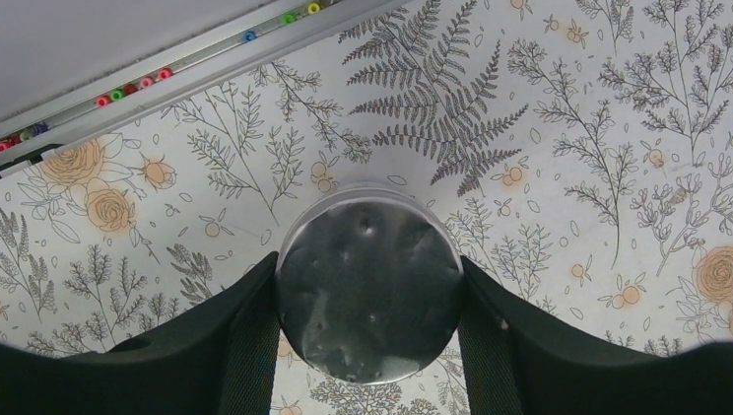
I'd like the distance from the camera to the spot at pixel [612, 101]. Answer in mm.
It's about 265 millimeters away.
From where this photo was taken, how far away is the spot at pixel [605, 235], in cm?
Estimated at 27.5 centimeters.
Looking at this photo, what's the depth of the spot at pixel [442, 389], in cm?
It's roughly 28.6 centimeters from the lens.
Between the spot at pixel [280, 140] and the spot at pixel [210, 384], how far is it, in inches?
Just about 8.1 inches.
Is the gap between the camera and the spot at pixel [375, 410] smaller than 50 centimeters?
Yes.
